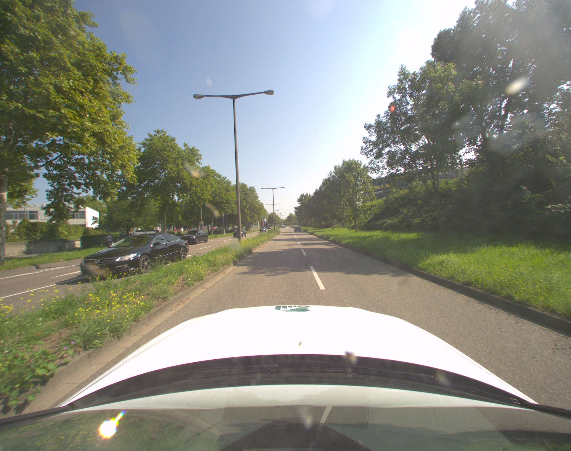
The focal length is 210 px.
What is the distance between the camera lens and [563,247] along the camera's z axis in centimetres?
655

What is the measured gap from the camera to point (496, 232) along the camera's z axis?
36.0ft

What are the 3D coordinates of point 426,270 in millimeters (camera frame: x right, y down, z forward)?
(3922, 1322, 6133)

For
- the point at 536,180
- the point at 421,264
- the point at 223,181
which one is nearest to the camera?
the point at 421,264

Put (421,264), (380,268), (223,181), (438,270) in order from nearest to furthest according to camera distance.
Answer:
(438,270), (421,264), (380,268), (223,181)

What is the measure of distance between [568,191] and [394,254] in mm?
7254

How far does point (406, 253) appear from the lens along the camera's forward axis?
8.01 m

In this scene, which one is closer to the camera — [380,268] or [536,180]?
[380,268]

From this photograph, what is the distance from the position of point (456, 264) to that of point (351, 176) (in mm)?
18937

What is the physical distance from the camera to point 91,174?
15685 millimetres

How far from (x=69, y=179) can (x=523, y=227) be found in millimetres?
27533

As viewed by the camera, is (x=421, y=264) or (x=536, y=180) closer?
(x=421, y=264)

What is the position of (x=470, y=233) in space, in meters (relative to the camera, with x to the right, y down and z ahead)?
(10.34, 0.53, 12.21)

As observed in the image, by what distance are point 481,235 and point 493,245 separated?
3568 millimetres

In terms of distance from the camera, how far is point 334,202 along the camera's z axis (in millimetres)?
24842

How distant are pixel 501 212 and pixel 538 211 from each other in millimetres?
2318

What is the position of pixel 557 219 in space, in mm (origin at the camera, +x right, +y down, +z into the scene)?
(9662, -186, 7714)

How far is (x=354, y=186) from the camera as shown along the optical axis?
26.4m

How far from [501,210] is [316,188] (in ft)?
97.8

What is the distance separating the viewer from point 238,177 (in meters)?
13.9

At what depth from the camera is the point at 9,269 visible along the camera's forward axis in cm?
1018

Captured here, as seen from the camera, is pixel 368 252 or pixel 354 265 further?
pixel 368 252

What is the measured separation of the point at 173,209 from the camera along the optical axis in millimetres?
28282
